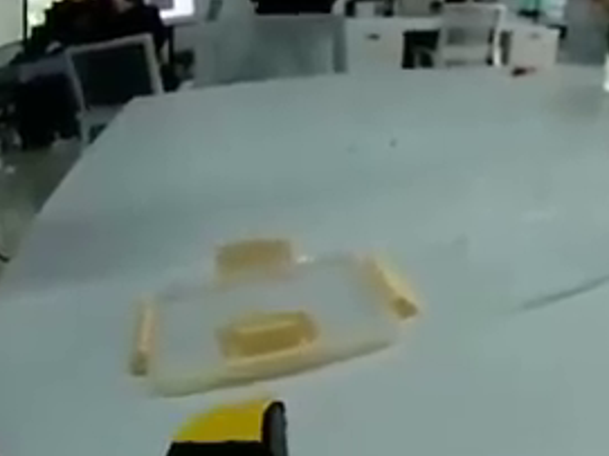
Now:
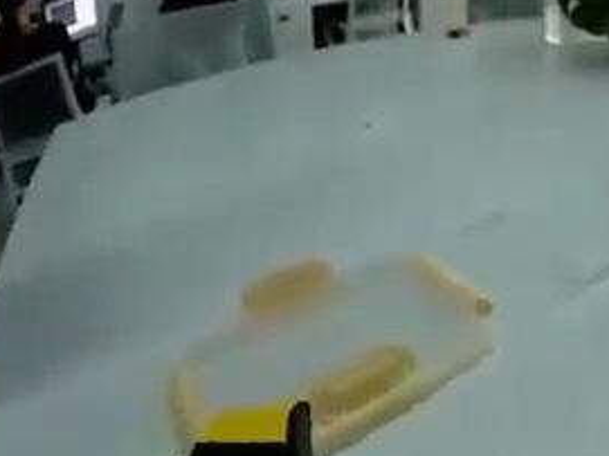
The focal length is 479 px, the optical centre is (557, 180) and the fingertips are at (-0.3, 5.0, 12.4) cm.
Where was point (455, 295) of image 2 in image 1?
[386, 292]
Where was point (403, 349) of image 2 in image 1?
[308, 317]
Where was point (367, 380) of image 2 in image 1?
[267, 332]
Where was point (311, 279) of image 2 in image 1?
[272, 254]
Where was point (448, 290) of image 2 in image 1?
[382, 287]
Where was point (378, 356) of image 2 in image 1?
[282, 315]
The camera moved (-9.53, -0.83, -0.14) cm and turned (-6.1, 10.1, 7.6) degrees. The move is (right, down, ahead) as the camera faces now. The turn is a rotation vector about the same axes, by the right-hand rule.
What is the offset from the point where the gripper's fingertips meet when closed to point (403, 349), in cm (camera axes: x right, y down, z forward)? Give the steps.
Match in image 1: (308, 317)
Lens distortion: too large to triangulate
Estimated depth ≈ 21.3 cm
Right of the camera ≈ -7.5 cm
Down from the camera ≈ 8.2 cm
From the fingertips = (right, down, depth) - fingertips = (-7.5, 8.2, 21.3) - (-0.3, 5.0, 12.4) = (-7.2, 3.2, 8.9) cm
Between the fingers? no
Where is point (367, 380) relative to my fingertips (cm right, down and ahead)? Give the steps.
Match in image 1: (267, 332)
Lens distortion: too large to triangulate
Estimated depth ≈ 19.5 cm
Right of the camera ≈ -8.8 cm
Down from the camera ≈ 9.3 cm
From the fingertips = (right, down, depth) - fingertips = (-8.8, 9.3, 19.5) - (-0.3, 5.0, 12.4) = (-8.5, 4.3, 7.1) cm
Between the fingers? no
